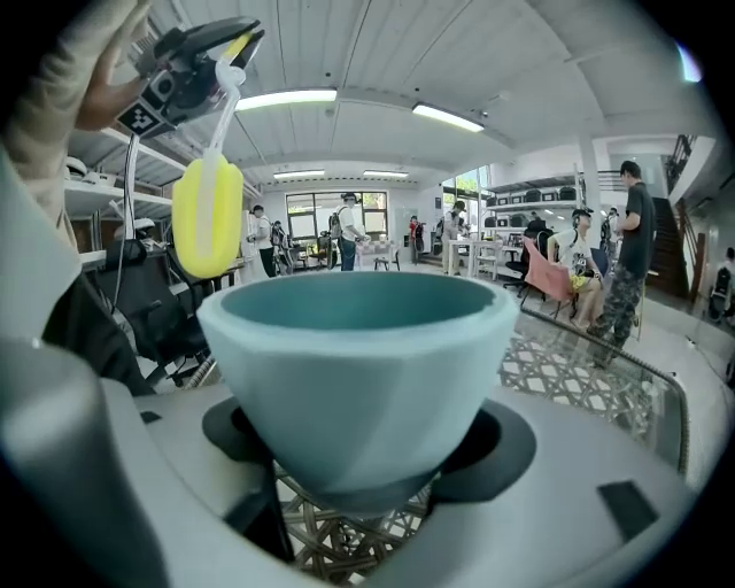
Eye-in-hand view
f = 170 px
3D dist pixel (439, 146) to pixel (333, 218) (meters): 2.87
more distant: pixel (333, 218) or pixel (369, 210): pixel (369, 210)
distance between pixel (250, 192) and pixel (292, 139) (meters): 2.30
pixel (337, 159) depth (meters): 3.28
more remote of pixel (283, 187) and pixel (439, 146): pixel (283, 187)
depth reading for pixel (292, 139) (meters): 2.48
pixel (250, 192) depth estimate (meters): 3.90
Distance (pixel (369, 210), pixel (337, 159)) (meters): 1.95
